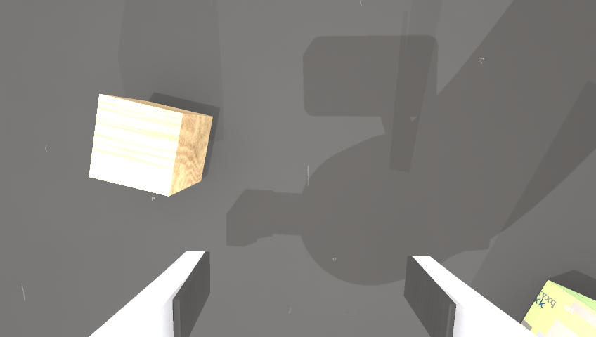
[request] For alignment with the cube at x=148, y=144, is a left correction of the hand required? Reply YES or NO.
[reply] YES
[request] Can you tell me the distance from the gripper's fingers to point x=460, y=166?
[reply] That's about 4.0 in.
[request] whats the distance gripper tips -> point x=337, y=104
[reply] Close to 3.5 in.
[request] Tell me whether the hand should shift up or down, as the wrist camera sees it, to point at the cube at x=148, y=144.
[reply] Up, toward the cube at x=148, y=144.
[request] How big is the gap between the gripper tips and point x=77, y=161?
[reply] About 6.0 in from point x=77, y=161.
